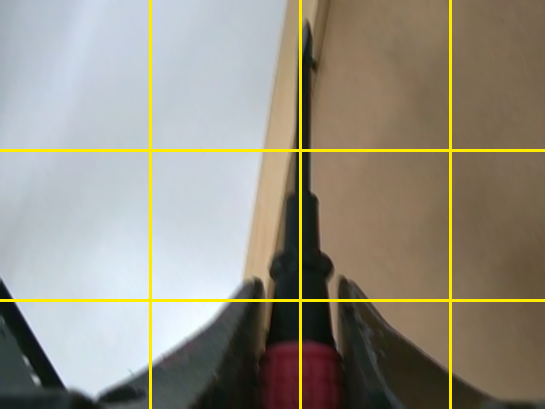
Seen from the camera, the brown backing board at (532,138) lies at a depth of 161 millimetres.
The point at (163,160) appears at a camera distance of 291 millimetres.
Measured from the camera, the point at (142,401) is 70 millimetres away.
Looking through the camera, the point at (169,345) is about 303 millimetres away.
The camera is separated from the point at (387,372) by 84 millimetres.
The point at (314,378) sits 110 millimetres from the camera.
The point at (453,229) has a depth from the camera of 181 millimetres.
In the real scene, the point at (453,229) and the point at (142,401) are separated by 138 millimetres, point to point.
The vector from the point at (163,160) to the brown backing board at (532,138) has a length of 191 millimetres.
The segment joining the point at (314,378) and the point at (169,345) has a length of 209 millimetres.
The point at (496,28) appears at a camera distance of 166 millimetres.
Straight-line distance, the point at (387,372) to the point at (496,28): 129 millimetres.
